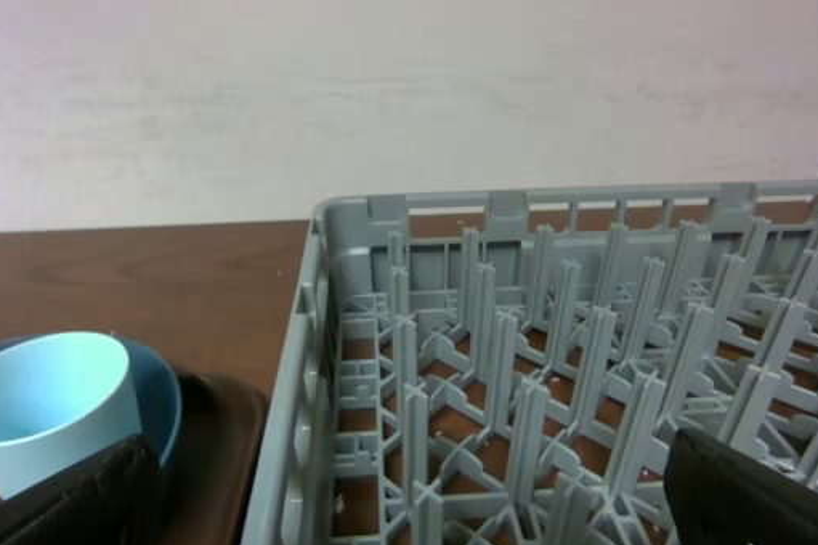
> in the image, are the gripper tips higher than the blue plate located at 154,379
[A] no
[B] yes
[A] no
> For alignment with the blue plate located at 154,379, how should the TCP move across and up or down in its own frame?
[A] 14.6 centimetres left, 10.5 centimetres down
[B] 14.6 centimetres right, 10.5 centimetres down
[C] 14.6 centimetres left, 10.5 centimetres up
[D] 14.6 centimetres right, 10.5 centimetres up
[A] 14.6 centimetres left, 10.5 centimetres down
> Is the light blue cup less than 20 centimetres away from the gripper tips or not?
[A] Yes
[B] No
[B] No
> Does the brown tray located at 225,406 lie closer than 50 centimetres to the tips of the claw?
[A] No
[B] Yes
[B] Yes
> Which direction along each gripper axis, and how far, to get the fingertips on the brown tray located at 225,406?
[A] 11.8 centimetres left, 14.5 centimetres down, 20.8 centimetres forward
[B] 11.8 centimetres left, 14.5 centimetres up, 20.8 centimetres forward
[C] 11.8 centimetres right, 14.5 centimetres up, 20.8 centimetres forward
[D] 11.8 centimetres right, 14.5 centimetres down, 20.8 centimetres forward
[A] 11.8 centimetres left, 14.5 centimetres down, 20.8 centimetres forward
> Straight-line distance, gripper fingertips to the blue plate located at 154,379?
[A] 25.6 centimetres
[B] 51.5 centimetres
[A] 25.6 centimetres
